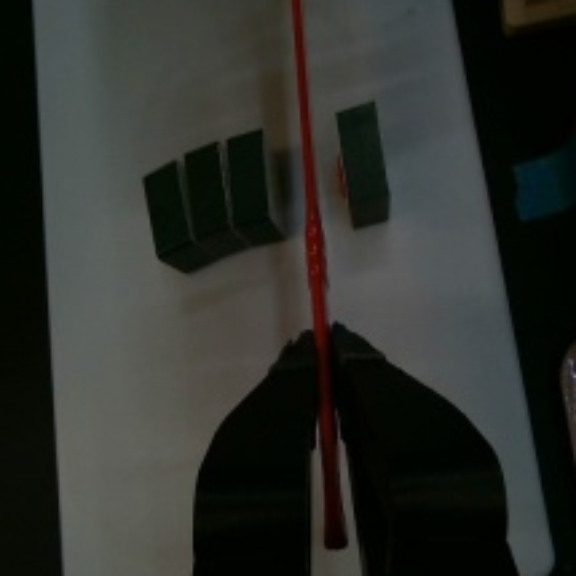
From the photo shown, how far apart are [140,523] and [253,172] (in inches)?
6.61

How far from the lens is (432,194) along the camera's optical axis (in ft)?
0.77

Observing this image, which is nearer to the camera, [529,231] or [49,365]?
[529,231]

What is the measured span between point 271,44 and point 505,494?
0.25 metres

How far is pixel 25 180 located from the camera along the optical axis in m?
0.30

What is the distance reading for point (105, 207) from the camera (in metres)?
0.28

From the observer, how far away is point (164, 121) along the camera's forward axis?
27.7cm

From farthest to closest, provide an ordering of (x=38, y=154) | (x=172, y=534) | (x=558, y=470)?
(x=38, y=154)
(x=172, y=534)
(x=558, y=470)

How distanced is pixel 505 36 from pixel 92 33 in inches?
10.56

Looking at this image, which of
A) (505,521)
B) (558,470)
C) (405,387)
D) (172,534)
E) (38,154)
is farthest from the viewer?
(38,154)

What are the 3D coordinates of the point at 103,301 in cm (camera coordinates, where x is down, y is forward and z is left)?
(0.7, 27.1, 11.8)

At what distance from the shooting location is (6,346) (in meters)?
0.28

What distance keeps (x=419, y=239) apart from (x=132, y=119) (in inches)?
7.63

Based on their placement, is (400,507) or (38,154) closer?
(400,507)

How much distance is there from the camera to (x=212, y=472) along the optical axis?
74 millimetres

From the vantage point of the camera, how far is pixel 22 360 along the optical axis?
280 millimetres

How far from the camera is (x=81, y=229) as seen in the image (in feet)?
0.92

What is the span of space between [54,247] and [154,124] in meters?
0.09

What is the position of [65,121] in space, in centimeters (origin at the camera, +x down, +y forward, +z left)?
(-8.5, 29.4, 15.3)

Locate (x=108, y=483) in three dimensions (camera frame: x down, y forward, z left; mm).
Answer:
(90, 256, 110)

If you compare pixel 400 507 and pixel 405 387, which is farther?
pixel 405 387

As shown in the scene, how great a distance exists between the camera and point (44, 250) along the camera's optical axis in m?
0.29

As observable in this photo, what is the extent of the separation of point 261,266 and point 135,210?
90 mm
